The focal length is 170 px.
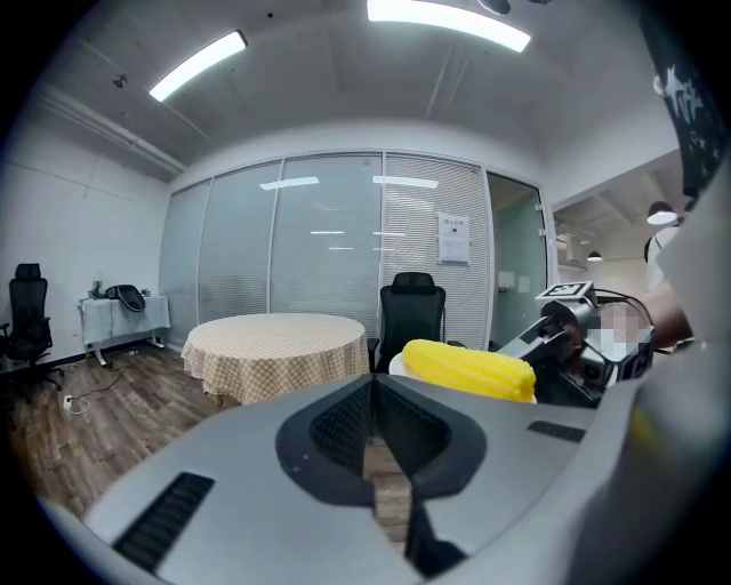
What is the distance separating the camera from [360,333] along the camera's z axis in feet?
2.90

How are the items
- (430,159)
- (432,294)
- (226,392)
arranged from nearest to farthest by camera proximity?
(226,392), (432,294), (430,159)

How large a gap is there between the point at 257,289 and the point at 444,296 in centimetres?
172.8

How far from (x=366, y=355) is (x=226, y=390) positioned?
26.30 inches

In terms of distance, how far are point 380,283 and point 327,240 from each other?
637 mm

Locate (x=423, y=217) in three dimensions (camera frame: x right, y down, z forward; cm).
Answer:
(53.1, -70.5, 150.0)

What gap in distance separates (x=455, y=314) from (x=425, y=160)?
1598mm

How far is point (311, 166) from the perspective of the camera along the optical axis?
4.968 ft

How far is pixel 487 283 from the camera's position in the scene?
4.926 ft

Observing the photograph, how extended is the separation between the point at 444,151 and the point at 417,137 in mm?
339

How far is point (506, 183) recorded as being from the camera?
1.52 meters

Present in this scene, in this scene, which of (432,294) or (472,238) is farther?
(472,238)

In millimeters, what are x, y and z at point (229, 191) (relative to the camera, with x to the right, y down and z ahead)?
(-1621, -1197, 1540)

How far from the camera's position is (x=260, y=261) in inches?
61.17

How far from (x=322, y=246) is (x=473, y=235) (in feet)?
4.79

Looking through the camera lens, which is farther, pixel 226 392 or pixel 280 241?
pixel 280 241

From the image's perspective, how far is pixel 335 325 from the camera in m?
1.05

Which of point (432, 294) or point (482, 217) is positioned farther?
point (482, 217)

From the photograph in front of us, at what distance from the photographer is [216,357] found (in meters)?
0.46

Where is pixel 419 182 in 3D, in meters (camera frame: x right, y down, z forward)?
(0.523, -1.089, 1.489)

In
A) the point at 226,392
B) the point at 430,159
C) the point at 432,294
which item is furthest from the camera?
the point at 430,159

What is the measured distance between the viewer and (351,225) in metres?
1.52

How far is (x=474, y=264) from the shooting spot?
59.03 inches
